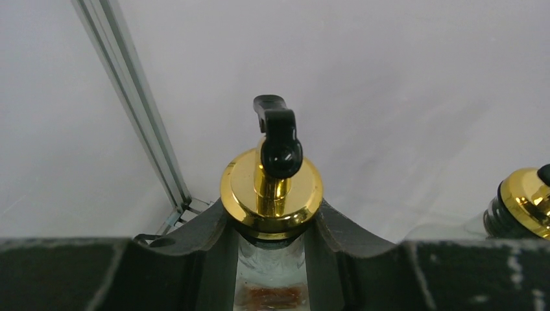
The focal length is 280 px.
camera range to point (225,207): 104 mm
the bottle located at (270,188)-to-point (382,161) depth gap: 209 mm
which farther point (28,173) or point (179,162): point (179,162)
lens-to-point (325,157) distance: 339 mm
closest to lens, point (138,48) or point (438,74): point (438,74)
